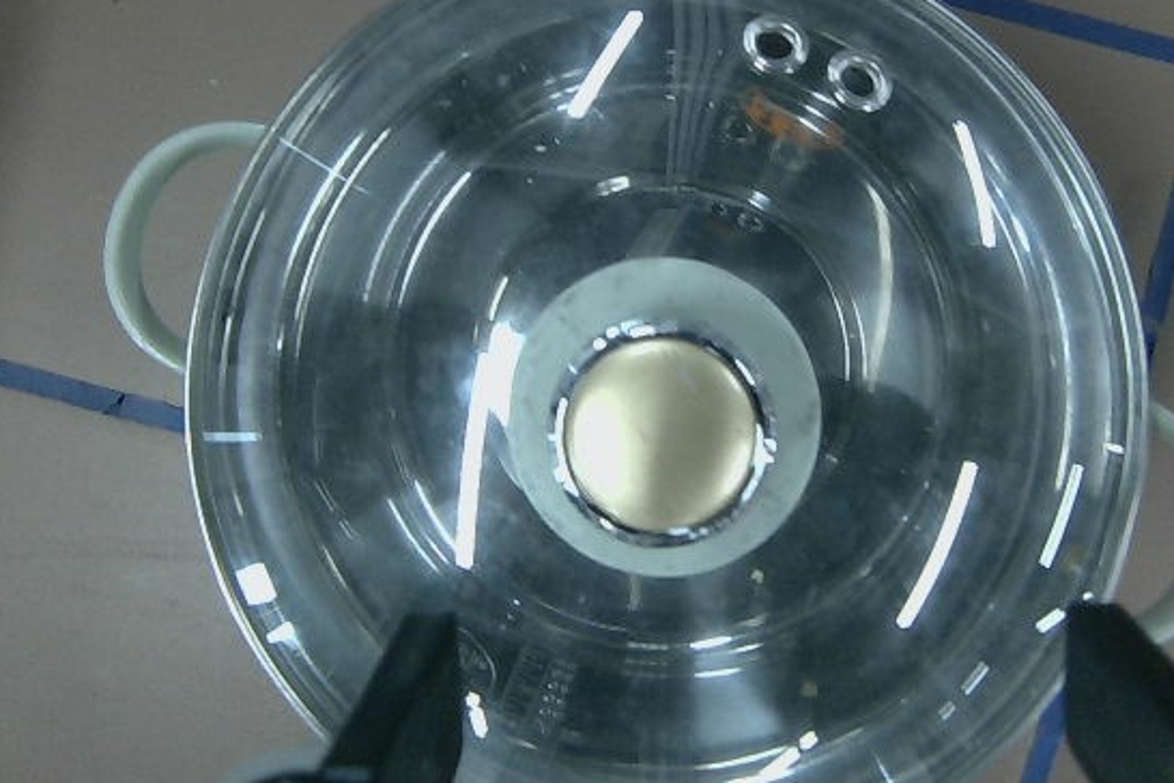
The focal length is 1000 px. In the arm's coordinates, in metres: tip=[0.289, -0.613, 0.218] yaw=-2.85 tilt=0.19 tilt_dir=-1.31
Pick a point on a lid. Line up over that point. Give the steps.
Lid: at (665, 317)
Spot straight below the gripper: (737, 558)
Offset right in the image ≈ -0.015 m
Offset up in the image ≈ 0.051 m
Image right, in the arm's axes = (cos(yaw), sin(yaw)) = (cos(-2.85), sin(-2.85)) = (-0.958, -0.287)
Image up, in the arm's axes = (-sin(yaw), cos(yaw)) = (0.287, -0.958)
Move = offset right · image right + offset up · image up = -0.015 · (-0.958, -0.287) + 0.051 · (0.287, -0.958) = (0.029, -0.045) m
Target = tip + move = (0.289, -0.613) + (0.029, -0.045) = (0.318, -0.658) m
Distance to move = √(0.029² + (-0.045)²) = 0.054 m
Lined up already (within 0.02 m)? 0.054 ≥ 0.02, so no
